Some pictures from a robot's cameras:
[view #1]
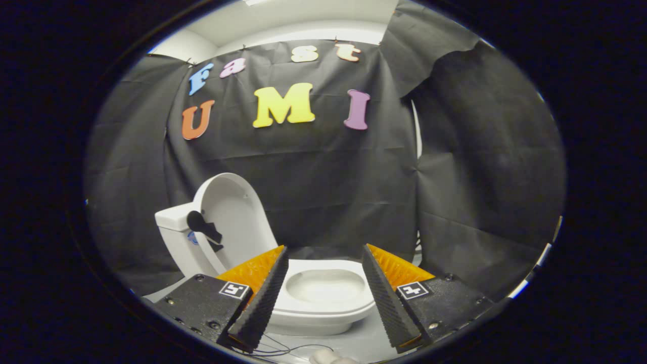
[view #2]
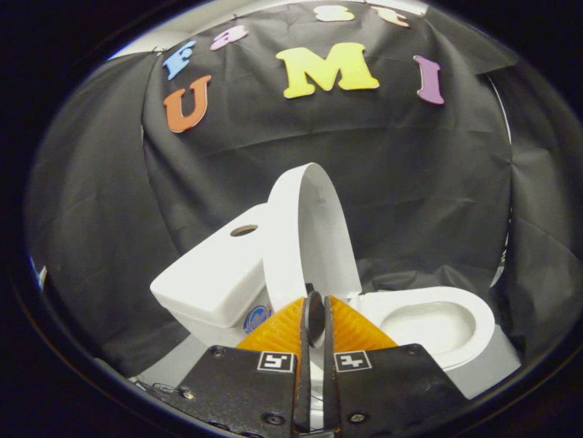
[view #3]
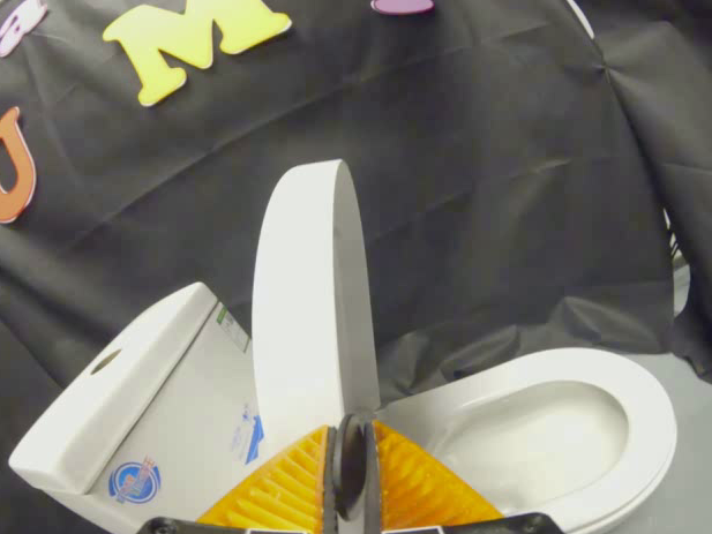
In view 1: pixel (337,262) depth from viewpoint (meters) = 0.532
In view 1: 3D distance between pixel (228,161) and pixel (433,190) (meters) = 1.309
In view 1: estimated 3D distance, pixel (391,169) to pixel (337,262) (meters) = 0.733
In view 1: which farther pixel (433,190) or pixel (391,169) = pixel (391,169)
